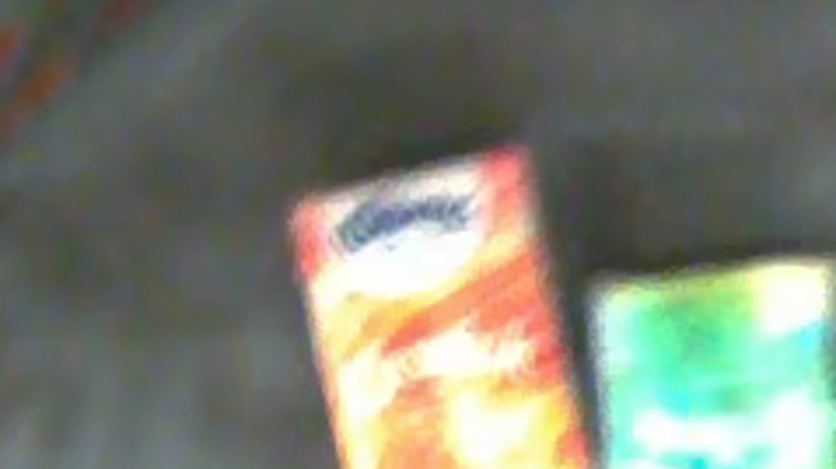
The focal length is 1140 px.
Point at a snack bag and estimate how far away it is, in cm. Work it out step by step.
Location: (414, 246)
Endpoints: (319, 365), (555, 315)
Span in the image = sqrt((555 - 319)^2 + (365 - 315)^2) = 241 px
Physical span ≈ 5.1 cm
Depth = focal length * physical span / span in the image = 1140 * 5.1 / 241 = 24.1 cm
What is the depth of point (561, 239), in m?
0.263
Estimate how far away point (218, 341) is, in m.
0.268
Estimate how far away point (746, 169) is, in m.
0.261
